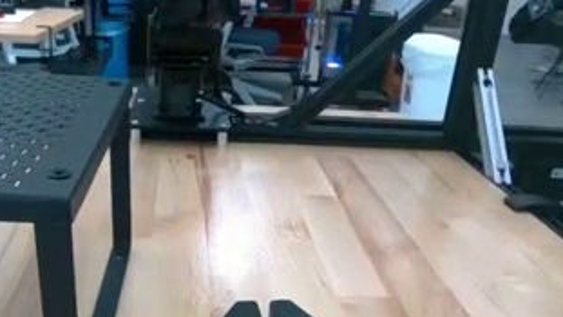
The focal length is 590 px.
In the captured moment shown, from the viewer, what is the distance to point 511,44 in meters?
0.92

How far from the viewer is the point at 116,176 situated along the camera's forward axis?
44.0 centimetres

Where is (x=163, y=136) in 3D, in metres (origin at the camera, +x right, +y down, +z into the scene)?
(-0.148, -0.027, 0.730)

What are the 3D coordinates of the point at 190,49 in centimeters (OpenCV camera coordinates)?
(-10.9, -12.7, 70.5)

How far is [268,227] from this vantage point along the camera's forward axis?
527 millimetres

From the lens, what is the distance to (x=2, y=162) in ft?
0.82

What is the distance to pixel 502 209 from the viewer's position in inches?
24.82

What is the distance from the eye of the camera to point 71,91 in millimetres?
374

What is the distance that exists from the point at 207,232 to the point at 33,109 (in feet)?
0.70

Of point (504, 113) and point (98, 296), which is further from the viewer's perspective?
point (504, 113)

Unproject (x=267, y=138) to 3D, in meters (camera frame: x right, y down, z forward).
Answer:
(-0.021, -0.024, 0.762)

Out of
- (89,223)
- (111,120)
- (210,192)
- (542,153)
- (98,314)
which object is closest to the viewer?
(111,120)

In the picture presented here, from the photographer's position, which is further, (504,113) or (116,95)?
(504,113)

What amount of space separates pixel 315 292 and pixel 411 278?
0.09 metres

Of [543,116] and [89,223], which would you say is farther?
[543,116]

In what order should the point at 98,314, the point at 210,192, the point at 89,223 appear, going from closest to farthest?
the point at 98,314 < the point at 89,223 < the point at 210,192

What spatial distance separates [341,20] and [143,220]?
3.24 m

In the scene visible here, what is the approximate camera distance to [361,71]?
30.14 inches

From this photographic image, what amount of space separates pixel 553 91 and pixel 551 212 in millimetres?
342

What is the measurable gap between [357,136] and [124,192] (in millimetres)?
404

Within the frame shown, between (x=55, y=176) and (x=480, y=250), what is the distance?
40.3cm

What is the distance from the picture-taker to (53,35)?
195.3cm

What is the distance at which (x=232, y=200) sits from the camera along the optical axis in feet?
1.89
